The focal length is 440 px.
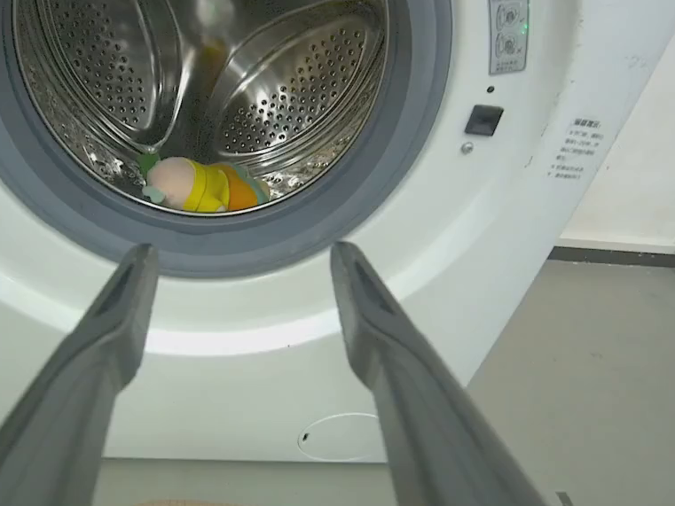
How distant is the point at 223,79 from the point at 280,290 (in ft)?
1.301

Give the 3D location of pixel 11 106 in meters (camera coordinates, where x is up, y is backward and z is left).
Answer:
(0.113, -0.286, 0.250)

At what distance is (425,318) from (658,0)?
28.8 cm

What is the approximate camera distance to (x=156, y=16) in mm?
555

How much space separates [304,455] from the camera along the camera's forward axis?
1.848 ft

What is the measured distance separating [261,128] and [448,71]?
401 mm

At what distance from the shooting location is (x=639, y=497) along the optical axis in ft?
2.291

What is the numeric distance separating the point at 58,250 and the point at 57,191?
0.054 metres

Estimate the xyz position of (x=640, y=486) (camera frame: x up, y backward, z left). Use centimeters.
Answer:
(-33.9, -71.3, -43.5)

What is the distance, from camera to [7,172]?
0.283 m

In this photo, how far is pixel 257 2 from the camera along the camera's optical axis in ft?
1.912

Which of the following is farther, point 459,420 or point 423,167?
point 423,167

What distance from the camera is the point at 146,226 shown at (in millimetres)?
388

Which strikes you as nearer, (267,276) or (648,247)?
(267,276)

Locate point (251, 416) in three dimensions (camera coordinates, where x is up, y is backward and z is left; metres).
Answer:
(-0.185, -0.488, 0.098)

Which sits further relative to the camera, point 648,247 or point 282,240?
point 648,247

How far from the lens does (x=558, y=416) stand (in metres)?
0.785

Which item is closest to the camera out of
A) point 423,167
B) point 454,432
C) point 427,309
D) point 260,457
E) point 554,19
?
point 454,432

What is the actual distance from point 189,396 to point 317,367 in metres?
0.140

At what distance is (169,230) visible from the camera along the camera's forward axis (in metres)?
0.400

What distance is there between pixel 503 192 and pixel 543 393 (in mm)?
578

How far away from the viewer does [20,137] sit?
289 mm

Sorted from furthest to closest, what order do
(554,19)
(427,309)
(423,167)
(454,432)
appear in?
(427,309) > (423,167) > (554,19) > (454,432)
